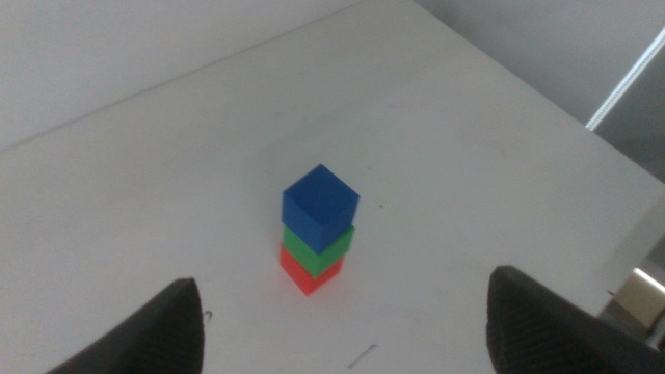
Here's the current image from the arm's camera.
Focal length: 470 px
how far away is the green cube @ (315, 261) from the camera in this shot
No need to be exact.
about 45 cm
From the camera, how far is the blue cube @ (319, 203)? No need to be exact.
about 42 cm
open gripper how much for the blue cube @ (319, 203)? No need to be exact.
about 6 cm
